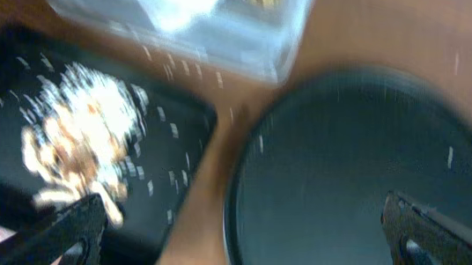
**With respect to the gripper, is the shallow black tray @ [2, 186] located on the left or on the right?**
Left

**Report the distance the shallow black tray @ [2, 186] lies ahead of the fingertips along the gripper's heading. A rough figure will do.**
159 mm

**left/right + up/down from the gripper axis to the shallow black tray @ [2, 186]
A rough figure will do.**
Left by 257 mm / down by 134 mm

